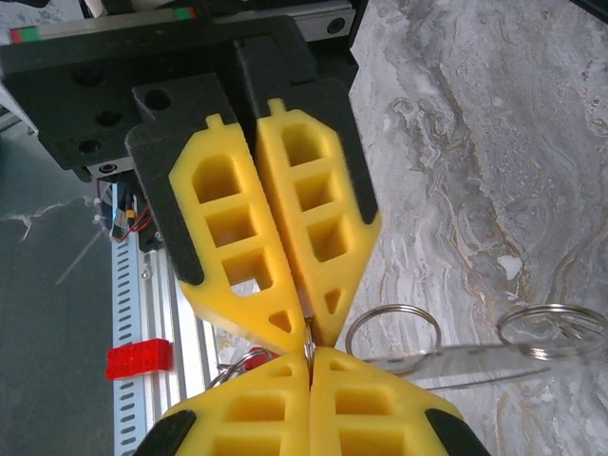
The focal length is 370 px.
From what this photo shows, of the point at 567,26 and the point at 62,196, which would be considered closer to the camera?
the point at 567,26

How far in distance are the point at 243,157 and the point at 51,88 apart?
1.84 inches

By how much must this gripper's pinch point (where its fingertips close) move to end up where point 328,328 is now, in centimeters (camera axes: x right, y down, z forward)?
(0.5, -1.0, 0.1)

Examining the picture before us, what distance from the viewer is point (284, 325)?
0.094 metres

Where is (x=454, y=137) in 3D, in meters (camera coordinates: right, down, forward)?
(0.157, -0.096, 0.388)

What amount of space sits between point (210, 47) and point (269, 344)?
0.076 metres

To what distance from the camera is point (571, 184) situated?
332 millimetres

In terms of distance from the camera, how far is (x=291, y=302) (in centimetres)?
9.1

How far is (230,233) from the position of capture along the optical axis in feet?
0.317

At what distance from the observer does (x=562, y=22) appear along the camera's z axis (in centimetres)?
40.0

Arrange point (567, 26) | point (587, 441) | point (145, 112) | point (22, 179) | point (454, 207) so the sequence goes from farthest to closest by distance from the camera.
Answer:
point (22, 179) > point (567, 26) > point (454, 207) > point (587, 441) > point (145, 112)

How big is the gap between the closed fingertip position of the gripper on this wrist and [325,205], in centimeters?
4.2

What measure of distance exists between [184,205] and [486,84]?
0.417 m

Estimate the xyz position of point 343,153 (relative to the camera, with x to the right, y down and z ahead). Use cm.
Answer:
(1.0, -2.0, 9.7)

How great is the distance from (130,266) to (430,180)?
0.371 metres

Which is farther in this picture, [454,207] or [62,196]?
[62,196]

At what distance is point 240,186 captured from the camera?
0.090 metres

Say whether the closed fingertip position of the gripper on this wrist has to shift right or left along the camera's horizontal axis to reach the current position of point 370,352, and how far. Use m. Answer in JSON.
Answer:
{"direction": "right", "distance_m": 0.057}

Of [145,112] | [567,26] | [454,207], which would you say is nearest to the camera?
[145,112]

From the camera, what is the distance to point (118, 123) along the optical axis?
4.02 inches

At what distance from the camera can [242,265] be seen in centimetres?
9.4

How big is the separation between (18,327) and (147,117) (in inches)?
21.66

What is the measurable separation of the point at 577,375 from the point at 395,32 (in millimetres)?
422

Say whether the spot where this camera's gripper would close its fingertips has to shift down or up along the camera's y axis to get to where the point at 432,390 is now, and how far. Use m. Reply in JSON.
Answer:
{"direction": "down", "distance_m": 0.099}

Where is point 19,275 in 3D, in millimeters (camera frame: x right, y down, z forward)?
(-410, 68, 527)

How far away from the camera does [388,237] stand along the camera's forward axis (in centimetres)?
36.9

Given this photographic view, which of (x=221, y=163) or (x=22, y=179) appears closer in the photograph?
(x=221, y=163)
